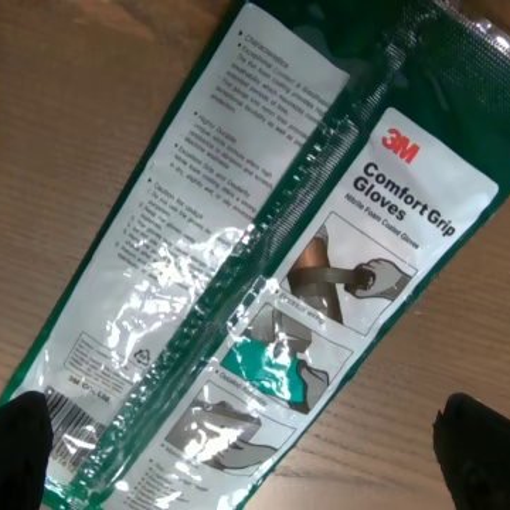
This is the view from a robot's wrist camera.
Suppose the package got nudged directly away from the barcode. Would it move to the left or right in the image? right
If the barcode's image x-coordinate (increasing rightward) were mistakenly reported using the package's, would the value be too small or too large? too large
